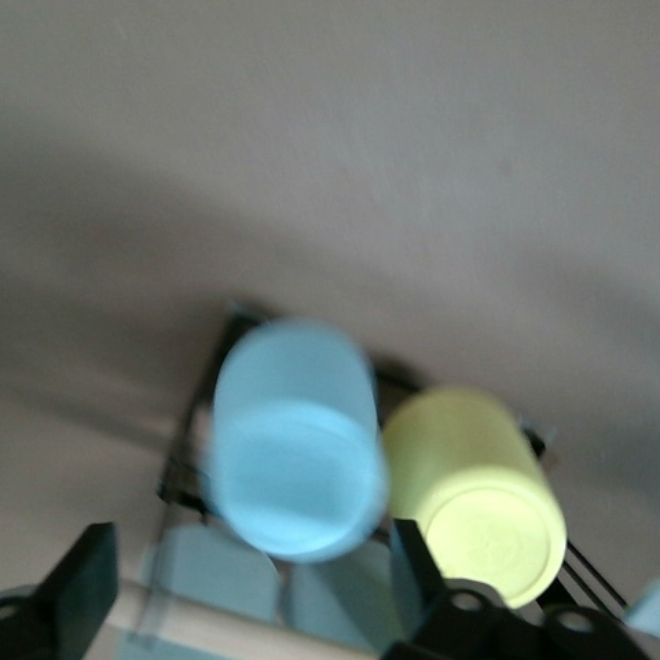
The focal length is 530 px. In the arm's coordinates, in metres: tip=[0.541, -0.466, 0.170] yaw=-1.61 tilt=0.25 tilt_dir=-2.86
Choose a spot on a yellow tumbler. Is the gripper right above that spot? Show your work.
Yellow tumbler: at (466, 475)
Going straight down, the gripper lands at: (255, 526)
Gap right in the image ≈ 0.082 m
Gap up in the image ≈ -0.007 m, after correcting for the viewing angle (in raw pixels, the point is above the landing spot)
Image right, in the arm's axes = (cos(yaw), sin(yaw)) = (cos(-1.61), sin(-1.61)) = (-0.039, -0.999)
Image up, in the arm's axes = (-sin(yaw), cos(yaw)) = (0.999, -0.039)
Move = gap right × image right + gap up × image up = 0.082 × (-0.039, -0.999) + (-0.007) × (0.999, -0.039) = (-0.010, -0.082) m
Goal = tip + move = (0.541, -0.466) + (-0.010, -0.082) = (0.531, -0.548) m
Length of the move = √((-0.010)² + (-0.082)²) = 0.083 m
Lined up (within 0.02 m)? 0.083 ≥ 0.02, so no
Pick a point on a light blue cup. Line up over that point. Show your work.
Light blue cup: at (294, 464)
Going straight down, the gripper lands at: (255, 526)
Gap right in the image ≈ 0.013 m
Gap up in the image ≈ 0.017 m
Image right, in the arm's axes = (cos(yaw), sin(yaw)) = (cos(-1.61), sin(-1.61)) = (-0.039, -0.999)
Image up, in the arm's axes = (-sin(yaw), cos(yaw)) = (0.999, -0.039)
Move = gap right × image right + gap up × image up = 0.013 × (-0.039, -0.999) + 0.017 × (0.999, -0.039) = (0.016, -0.014) m
Goal = tip + move = (0.541, -0.466) + (0.016, -0.014) = (0.557, -0.480) m
Length of the move = √(0.016² + (-0.014)²) = 0.021 m
Already lined up (within 0.02 m)? 0.021 ≥ 0.02, so no
